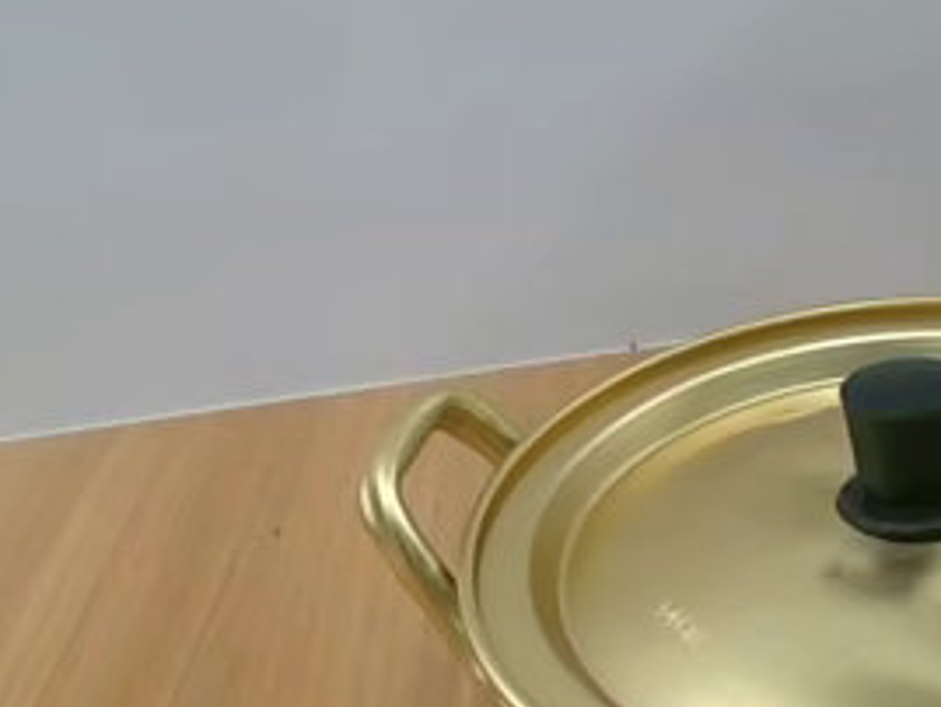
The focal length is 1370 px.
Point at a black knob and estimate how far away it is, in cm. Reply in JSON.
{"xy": [918, 488], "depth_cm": 23.3}
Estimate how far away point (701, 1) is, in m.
0.422
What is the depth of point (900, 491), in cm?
23.4
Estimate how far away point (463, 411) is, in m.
0.298
